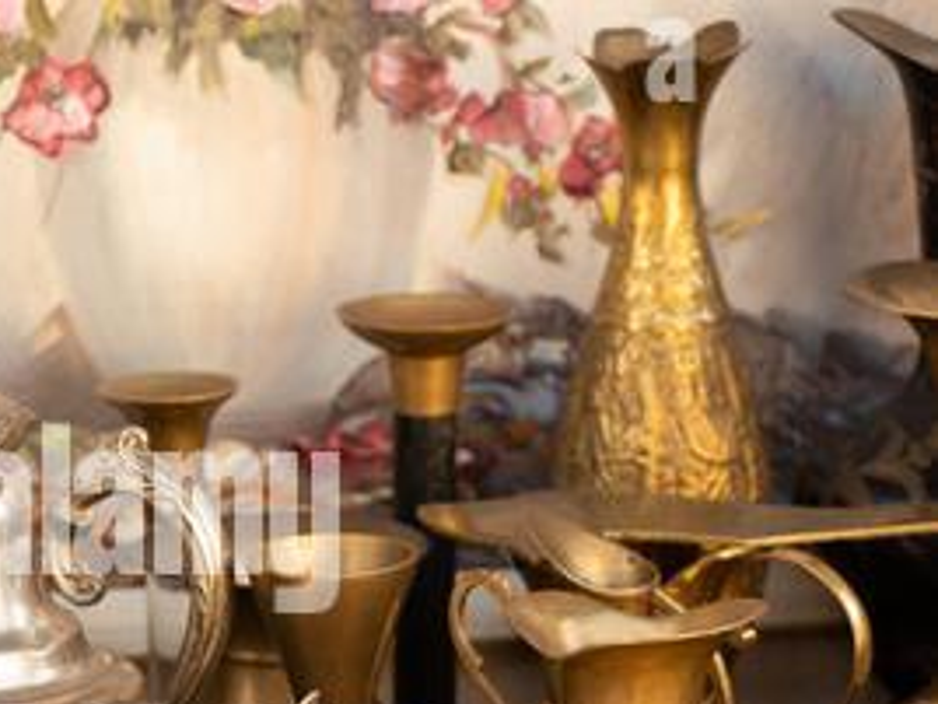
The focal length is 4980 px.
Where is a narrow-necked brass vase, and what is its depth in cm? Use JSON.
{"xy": [663, 302], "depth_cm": 221.2}
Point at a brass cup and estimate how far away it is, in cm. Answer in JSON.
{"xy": [344, 614], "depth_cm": 208.2}
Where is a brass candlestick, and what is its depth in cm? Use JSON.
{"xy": [425, 464], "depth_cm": 223.1}
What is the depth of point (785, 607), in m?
2.405
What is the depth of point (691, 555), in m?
2.122
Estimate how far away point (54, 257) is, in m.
2.342
